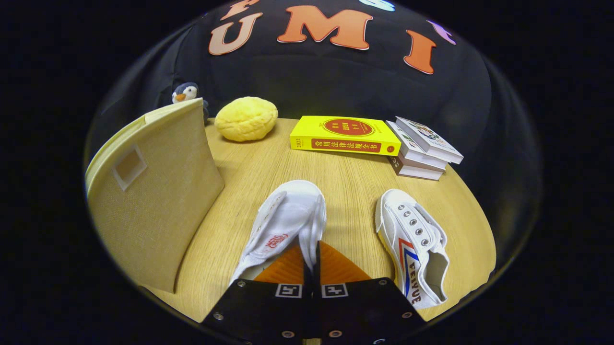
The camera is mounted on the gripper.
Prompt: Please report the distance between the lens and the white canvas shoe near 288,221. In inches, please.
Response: 5.7 inches.

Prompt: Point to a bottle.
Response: Bottle not visible.

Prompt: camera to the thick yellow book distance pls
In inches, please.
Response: 13.4 inches.

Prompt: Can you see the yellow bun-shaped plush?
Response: Yes.

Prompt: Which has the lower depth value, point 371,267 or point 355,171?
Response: Point 371,267.

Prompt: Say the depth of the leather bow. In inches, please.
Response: Not in this picture.

